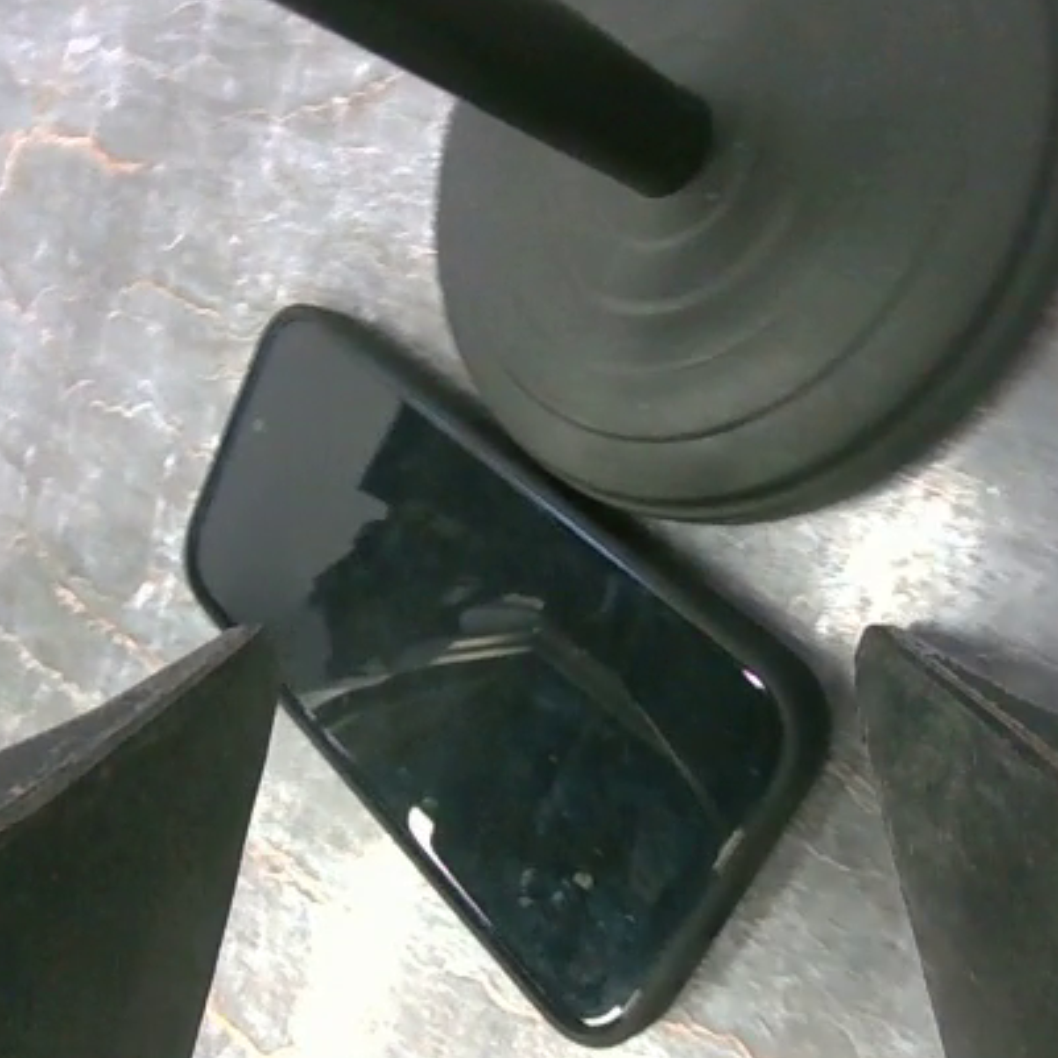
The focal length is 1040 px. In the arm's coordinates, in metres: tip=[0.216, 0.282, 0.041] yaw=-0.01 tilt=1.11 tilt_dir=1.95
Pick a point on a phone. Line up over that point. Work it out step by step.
Phone: at (581, 742)
Spot straight below the gripper: (643, 650)
Offset right in the picture ≈ -0.013 m
Offset up in the picture ≈ -0.015 m
Picture right, in the arm's axes = (cos(yaw), sin(yaw)) = (cos(-0.01), sin(-0.01)) = (1.000, -0.010)
Picture up, in the arm's axes = (-sin(yaw), cos(yaw)) = (0.010, 1.000)
Move = offset right × picture right + offset up × picture up = -0.013 × (1.000, -0.010) + (-0.015) × (0.010, 1.000) = (-0.013, -0.015) m
Goal = tip + move = (0.216, 0.282) + (-0.013, -0.015) = (0.203, 0.267) m
Length of the move = √((-0.013)² + (-0.015)²) = 0.01985 m
Lined up before moving (within 0.02 m)? 0.01985 < 0.02, so yes
